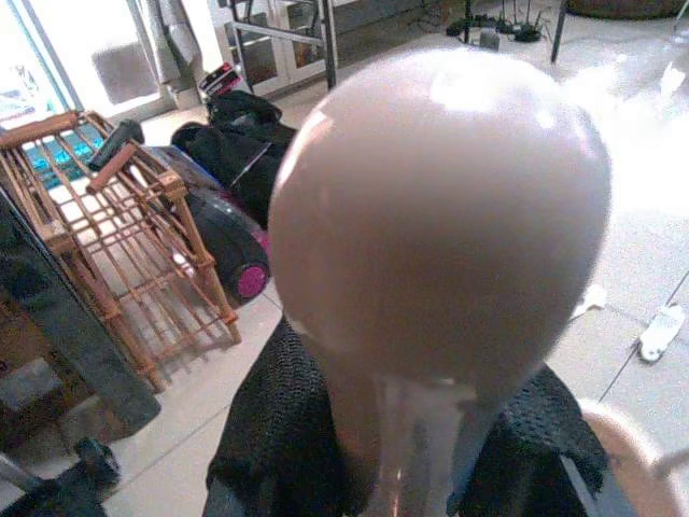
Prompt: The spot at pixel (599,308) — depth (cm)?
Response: 103.5 centimetres.

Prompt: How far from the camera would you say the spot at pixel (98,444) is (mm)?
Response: 817 millimetres.

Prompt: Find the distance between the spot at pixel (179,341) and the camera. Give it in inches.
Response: 41.6 inches.

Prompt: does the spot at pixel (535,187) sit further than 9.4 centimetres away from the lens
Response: No.

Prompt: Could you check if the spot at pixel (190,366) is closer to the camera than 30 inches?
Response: No.

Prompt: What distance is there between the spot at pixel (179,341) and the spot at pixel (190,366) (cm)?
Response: 7.4 centimetres.

